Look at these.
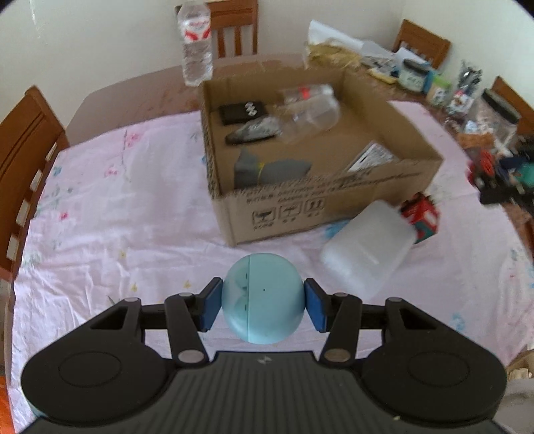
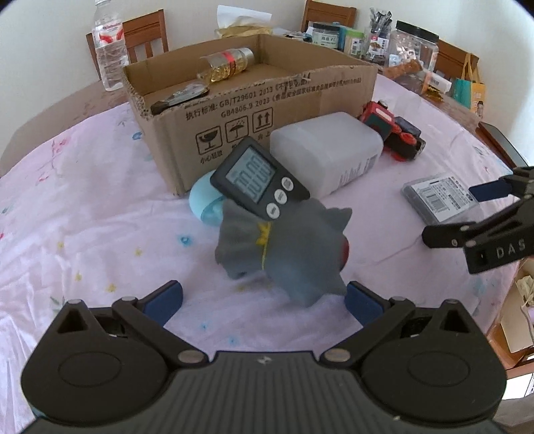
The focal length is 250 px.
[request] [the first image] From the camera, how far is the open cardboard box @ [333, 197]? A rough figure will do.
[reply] 8 in
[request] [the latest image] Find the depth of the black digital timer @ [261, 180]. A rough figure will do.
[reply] 7 in
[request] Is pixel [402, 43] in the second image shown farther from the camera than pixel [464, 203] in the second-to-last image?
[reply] yep
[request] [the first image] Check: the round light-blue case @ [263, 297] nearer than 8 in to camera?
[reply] yep
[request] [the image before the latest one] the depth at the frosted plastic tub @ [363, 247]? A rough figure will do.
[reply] 8 in
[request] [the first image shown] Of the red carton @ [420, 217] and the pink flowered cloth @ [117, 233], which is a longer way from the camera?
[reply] the pink flowered cloth
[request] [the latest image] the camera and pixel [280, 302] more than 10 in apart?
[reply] nope
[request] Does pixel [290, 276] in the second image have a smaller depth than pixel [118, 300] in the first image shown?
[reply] yep
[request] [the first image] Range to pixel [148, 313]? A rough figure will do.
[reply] 4 in
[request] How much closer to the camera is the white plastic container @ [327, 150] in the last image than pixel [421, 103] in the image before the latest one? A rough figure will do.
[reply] 11 in
